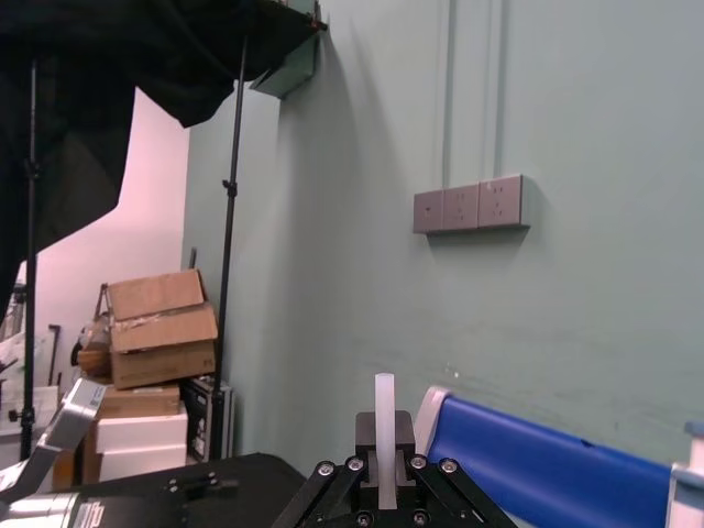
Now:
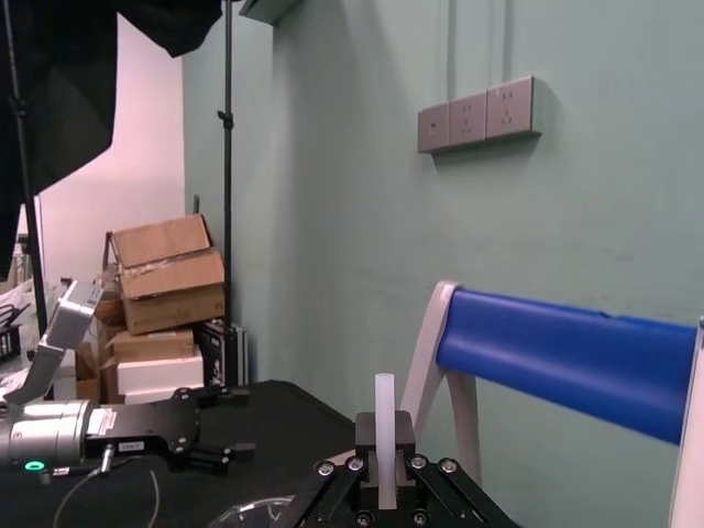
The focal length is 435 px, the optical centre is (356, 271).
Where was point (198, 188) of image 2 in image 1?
[196, 242]
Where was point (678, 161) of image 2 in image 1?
[656, 265]
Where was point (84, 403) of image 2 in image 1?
[72, 497]
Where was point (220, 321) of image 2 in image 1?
[208, 378]
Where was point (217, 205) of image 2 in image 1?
[214, 262]
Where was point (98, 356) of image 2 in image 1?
hidden
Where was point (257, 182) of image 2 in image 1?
[256, 242]
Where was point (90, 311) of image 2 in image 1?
[93, 413]
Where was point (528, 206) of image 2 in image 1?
[517, 293]
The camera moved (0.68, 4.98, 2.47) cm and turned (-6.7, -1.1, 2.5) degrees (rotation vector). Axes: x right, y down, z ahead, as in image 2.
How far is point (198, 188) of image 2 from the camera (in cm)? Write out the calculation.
Same point in image 1: (196, 242)
Lens distortion: small
Without the rotation = (196, 242) rotated by (6.7, 1.1, -2.5) degrees = (201, 198)
Disparity in y = 198 - 188 = 10 px
Pixels from centre = 198 - 271 = -73 px
Depth = (focal length * move down - pixels from centre * move ahead) / disparity = (435 * 4.98 - (-73) * 2.47) / 10 = (2166.3 - (-180.31)) / 10 = 2346.61 / 10 = 234.7 cm
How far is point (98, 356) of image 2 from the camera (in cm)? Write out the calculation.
Same point in image 1: hidden, so can't triangulate
Depth by eye ≈ 222.0 cm
